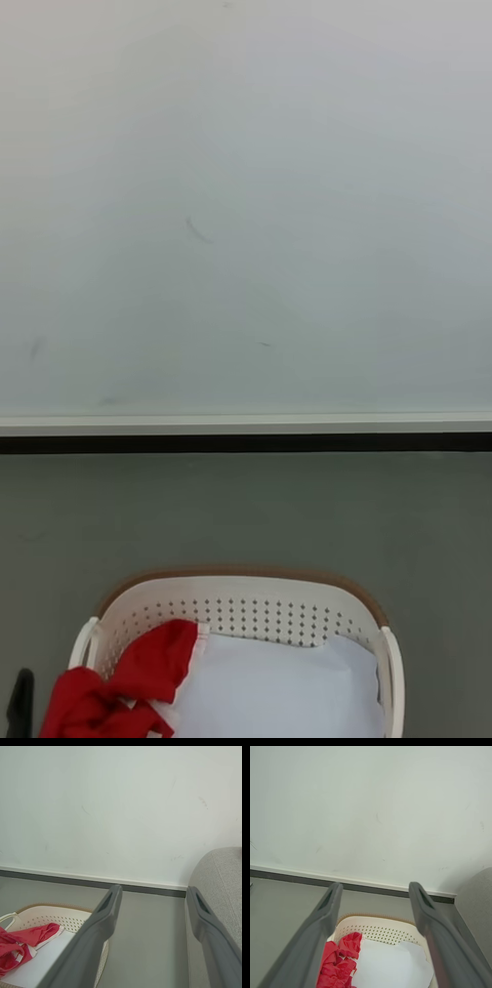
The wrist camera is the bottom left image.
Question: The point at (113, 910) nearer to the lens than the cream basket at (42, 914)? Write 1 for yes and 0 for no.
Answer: 1

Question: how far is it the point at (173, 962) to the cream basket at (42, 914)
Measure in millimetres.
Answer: approximately 450 millimetres

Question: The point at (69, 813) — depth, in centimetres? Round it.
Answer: approximately 69 centimetres

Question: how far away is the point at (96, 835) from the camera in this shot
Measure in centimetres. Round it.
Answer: approximately 70 centimetres

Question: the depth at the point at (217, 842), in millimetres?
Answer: approximately 567 millimetres

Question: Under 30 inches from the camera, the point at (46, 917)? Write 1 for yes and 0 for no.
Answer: 1

